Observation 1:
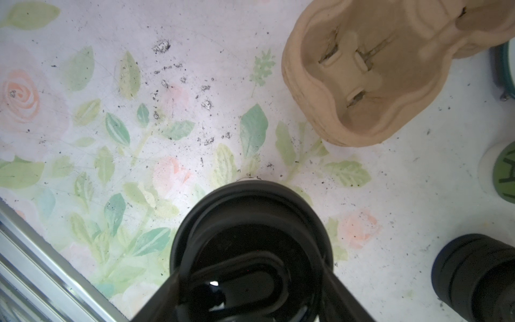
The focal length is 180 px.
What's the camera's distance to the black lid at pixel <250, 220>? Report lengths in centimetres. I'd say 8.1 cm.
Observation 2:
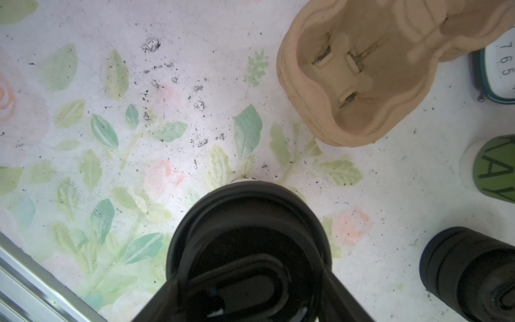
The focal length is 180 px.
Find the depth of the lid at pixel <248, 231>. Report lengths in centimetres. The lid at pixel <248, 231> sits about 8.2 cm away.
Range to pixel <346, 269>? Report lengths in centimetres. Estimated at 22.2 cm.
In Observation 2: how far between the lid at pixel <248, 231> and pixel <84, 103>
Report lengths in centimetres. Close to 21.4 cm.
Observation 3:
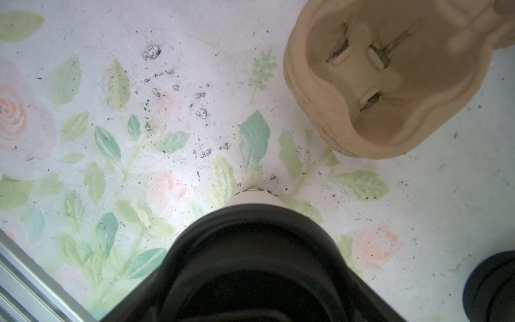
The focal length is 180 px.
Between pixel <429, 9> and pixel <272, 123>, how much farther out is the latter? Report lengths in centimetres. by 6.6 cm
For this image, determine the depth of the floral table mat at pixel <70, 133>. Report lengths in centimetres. About 18.1 cm.
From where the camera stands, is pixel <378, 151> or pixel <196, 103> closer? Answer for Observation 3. The closer one is pixel <378, 151>.
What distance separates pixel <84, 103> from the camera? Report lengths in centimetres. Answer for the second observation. 18.1 cm from the camera.
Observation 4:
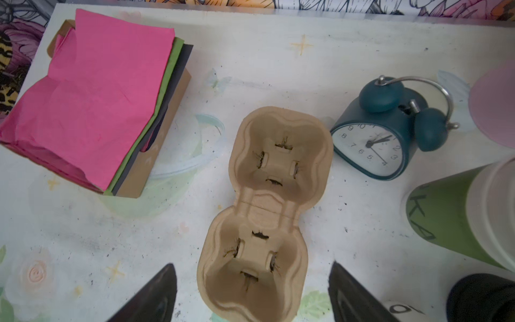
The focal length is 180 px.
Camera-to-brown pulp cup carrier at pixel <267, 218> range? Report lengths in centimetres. Approximately 18.4 cm.
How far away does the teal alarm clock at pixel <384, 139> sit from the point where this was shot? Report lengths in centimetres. 18.3 cm from the camera.
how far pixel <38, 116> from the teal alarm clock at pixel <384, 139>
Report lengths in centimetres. Best guess: 46.7 cm.
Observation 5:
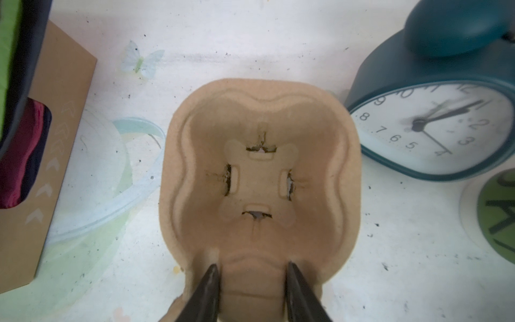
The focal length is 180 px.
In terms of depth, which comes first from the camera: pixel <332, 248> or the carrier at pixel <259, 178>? Pixel <332, 248>, by the look of it.
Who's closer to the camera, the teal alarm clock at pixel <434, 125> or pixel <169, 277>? Pretty sure it's the teal alarm clock at pixel <434, 125>.
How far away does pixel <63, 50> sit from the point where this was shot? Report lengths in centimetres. Its depth is about 14.9 cm.
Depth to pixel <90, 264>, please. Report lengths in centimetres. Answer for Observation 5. Roughly 15.9 cm.
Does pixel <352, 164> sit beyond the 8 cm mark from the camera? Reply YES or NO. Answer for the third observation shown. YES
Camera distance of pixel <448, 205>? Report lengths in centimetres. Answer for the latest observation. That's 14.6 cm.
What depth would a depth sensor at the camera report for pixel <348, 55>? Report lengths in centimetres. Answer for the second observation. 16.7 cm.
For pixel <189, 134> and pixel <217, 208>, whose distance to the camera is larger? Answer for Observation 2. Farther: pixel <189, 134>
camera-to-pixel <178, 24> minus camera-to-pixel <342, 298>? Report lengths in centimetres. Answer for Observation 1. Something like 11.7 cm.
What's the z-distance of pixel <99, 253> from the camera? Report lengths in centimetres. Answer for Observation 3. 19.4 cm, roughly.
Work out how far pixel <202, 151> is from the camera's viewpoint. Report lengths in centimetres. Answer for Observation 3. Depth: 18.0 cm.
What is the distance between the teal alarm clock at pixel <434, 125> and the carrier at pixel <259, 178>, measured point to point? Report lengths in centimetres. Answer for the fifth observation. roughly 11.2 cm
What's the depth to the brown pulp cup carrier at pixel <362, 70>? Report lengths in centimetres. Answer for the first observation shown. Close to 16.5 cm.
